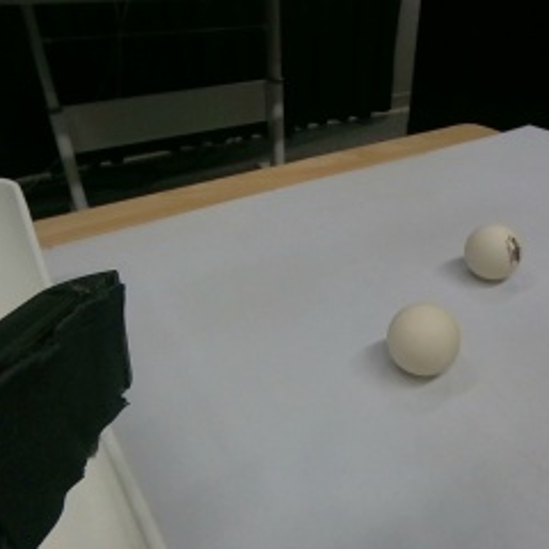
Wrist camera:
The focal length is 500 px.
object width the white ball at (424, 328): 4 cm
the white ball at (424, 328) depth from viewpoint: 26 cm
